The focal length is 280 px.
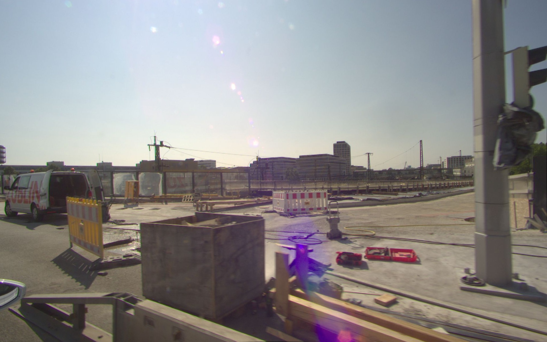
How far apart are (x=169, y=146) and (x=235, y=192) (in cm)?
1672

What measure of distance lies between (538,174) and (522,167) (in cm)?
647

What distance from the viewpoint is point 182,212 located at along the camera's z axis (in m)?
15.1

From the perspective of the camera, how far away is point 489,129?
3.98 m

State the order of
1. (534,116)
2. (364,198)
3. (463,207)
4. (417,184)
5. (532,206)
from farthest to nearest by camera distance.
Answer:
(417,184) > (364,198) > (463,207) > (532,206) > (534,116)

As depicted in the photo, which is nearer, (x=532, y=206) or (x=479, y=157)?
(x=479, y=157)

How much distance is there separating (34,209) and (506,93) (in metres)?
15.4

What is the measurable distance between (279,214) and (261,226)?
4.64 metres

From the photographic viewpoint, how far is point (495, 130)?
393cm

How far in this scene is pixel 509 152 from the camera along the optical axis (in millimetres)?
3705

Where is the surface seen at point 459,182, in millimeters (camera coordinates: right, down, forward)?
(29337, 935, 44290)

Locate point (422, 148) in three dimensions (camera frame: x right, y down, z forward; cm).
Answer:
(3876, -702, 7313)

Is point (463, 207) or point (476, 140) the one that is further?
point (463, 207)

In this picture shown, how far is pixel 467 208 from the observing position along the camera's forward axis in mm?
15300

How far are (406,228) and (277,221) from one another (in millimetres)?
4531

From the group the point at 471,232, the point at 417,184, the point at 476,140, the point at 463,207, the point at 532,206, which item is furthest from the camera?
the point at 417,184

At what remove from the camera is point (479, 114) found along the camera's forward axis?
13.5 ft

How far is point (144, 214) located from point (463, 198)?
82.5ft

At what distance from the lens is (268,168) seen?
27434 millimetres

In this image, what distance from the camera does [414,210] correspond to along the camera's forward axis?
14.7 meters

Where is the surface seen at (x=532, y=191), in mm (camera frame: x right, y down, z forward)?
(8000, 453, 8650)

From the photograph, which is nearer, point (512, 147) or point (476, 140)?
point (512, 147)

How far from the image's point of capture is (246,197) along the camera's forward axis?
2021cm
